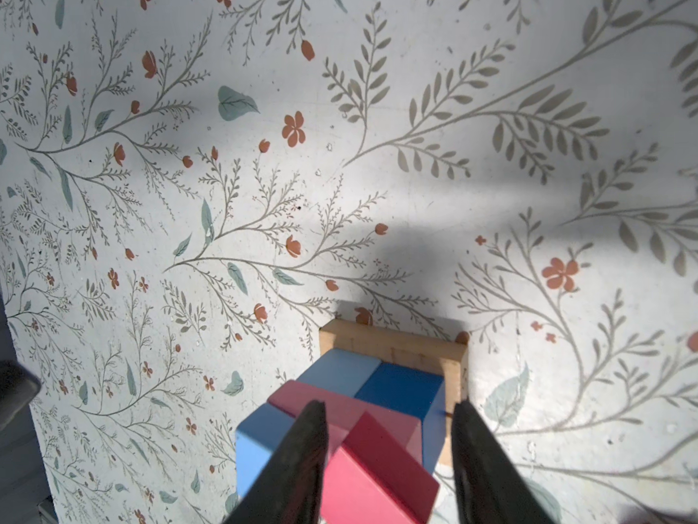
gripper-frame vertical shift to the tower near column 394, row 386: Down: 1.2 in.
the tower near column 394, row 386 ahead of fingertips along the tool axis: 1.4 in.
